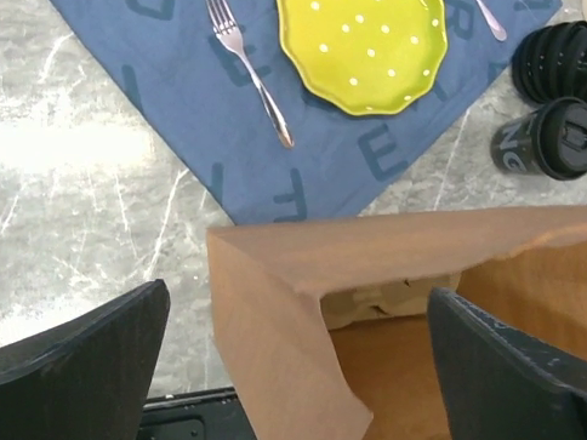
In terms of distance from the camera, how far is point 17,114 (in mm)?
433

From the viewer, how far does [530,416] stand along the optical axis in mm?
75

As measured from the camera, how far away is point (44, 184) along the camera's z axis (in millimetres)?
441

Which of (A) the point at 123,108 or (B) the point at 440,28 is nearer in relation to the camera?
(A) the point at 123,108

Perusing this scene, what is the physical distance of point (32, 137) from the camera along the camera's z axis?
0.437m

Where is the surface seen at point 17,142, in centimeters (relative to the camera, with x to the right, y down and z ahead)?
(-24.6, -6.9, 43.4)

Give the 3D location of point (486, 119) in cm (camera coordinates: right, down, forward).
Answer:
(23.8, -12.4, 57.6)

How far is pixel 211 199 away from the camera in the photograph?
48.3 centimetres

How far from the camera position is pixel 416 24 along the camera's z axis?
0.533 m

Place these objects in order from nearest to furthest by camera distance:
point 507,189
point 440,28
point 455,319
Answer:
1. point 455,319
2. point 440,28
3. point 507,189

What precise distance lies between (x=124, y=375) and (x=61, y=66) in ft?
1.339

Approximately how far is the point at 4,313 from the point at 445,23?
1.782 ft

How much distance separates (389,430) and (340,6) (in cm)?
42.4

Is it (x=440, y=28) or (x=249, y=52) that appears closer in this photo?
(x=249, y=52)

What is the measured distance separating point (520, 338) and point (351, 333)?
37.5 centimetres

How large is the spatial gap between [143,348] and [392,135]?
0.454 m

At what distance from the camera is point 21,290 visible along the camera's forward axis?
1.437 feet

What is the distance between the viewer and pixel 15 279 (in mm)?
436

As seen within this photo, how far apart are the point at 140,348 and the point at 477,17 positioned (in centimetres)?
57.9

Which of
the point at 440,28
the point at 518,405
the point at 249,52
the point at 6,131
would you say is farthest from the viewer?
the point at 440,28

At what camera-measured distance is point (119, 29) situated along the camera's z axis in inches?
17.70

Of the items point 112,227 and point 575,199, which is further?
point 575,199

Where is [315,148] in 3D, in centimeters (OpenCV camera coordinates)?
(2.4, -7.6, 50.9)
